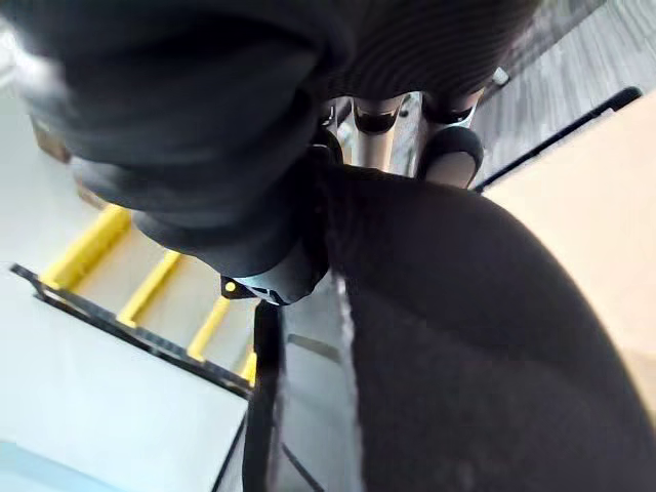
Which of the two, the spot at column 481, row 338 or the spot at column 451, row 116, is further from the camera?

The spot at column 451, row 116

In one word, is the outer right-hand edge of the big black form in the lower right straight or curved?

Curved

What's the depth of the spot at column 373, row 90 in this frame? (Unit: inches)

3 inches

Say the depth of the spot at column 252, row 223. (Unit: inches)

3 inches

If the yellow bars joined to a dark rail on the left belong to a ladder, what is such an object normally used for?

A ladder is normally used for climbing up to reach high places.

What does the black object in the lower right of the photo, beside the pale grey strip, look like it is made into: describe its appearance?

It is a large, smooth, dark black form with a curved outer edge.

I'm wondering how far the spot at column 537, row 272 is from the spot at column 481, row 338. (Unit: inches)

1 inch

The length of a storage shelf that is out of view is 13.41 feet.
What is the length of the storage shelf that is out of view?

The storage shelf is 13.41 feet long.

